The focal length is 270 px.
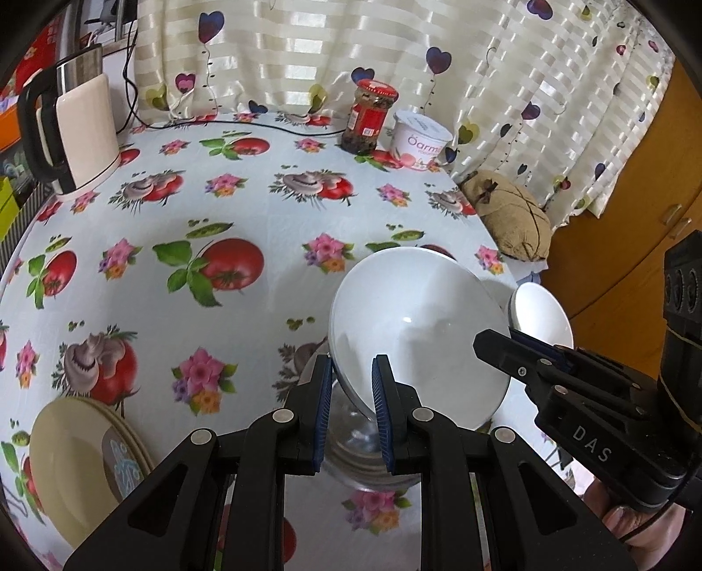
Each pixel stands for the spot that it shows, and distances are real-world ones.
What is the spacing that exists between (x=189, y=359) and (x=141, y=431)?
80 millimetres

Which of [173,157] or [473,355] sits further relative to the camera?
[173,157]

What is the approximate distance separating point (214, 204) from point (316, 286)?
0.556ft

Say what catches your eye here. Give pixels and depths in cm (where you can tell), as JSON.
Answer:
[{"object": "large glossy white ceramic bowl", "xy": [417, 334], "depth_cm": 17.9}, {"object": "black handle", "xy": [30, 126]}, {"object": "see-through shiny bowl", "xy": [351, 439]}, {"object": "lumpy brown burlap pouch", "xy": [509, 215], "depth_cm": 55.2}, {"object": "foil lid", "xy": [423, 123], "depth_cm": 41.7}, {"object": "glossy tablecloth", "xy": [263, 316], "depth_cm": 23.4}]

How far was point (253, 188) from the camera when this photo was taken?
0.320 m

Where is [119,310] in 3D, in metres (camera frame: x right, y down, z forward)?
(-0.223, 0.015, 0.191)

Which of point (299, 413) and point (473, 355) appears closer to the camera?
point (299, 413)

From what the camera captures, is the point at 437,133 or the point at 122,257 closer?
the point at 122,257

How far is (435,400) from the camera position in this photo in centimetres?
15.6

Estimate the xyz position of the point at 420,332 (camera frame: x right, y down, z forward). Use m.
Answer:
(0.049, 0.026, 0.180)

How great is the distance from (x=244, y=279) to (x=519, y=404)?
0.331 m

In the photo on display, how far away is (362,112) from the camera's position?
363mm

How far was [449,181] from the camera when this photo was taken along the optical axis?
1.532ft

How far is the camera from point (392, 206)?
14.54 inches

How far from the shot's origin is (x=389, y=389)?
92 millimetres

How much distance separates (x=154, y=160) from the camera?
1.023ft

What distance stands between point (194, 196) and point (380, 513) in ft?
1.302

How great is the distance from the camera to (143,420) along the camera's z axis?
15.4cm
